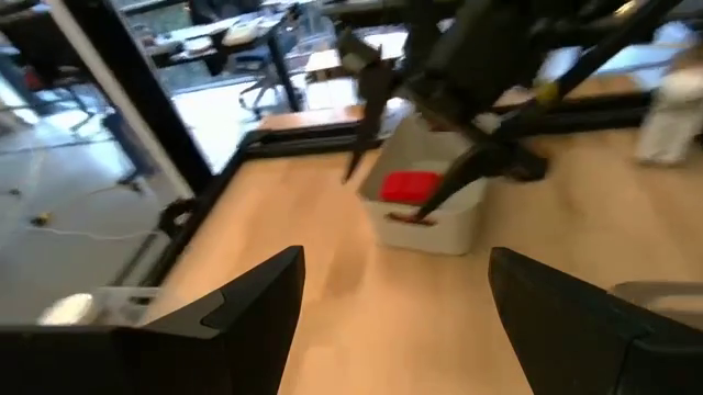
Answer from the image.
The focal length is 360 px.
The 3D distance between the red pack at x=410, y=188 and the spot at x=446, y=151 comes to 186 mm.
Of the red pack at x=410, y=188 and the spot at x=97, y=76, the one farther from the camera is the spot at x=97, y=76.
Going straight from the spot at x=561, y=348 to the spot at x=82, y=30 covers 1356 mm.
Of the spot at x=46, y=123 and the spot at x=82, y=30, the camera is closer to the spot at x=82, y=30.
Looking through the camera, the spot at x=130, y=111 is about 1184 mm away.
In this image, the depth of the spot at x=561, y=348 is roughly 72 mm.
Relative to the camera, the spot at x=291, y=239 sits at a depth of 499 mm.
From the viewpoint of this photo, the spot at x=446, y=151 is 550 mm away.
